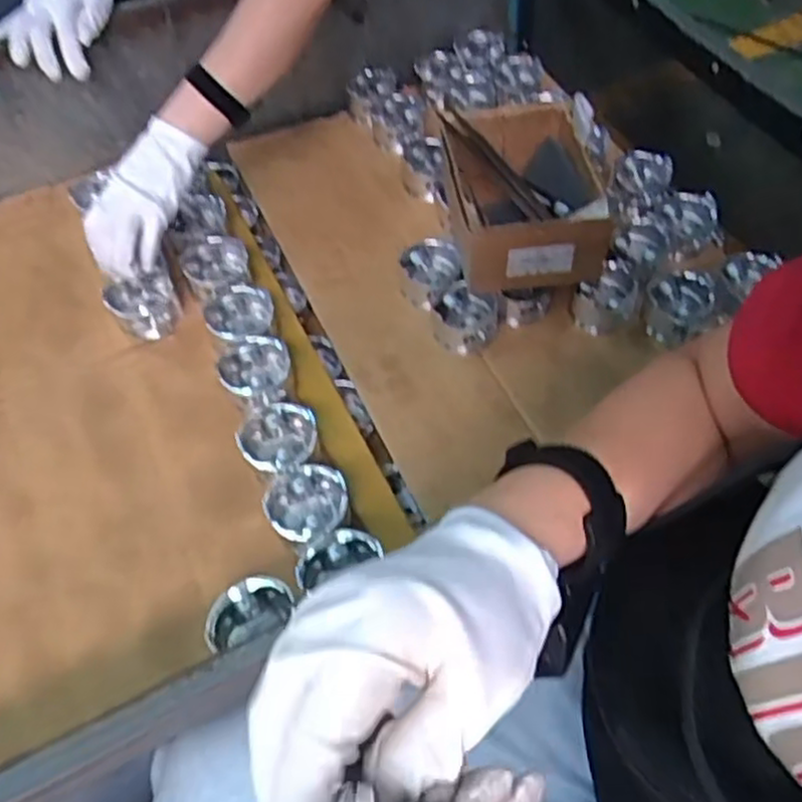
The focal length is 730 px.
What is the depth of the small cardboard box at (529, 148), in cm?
80.9
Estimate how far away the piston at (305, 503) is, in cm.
68.0
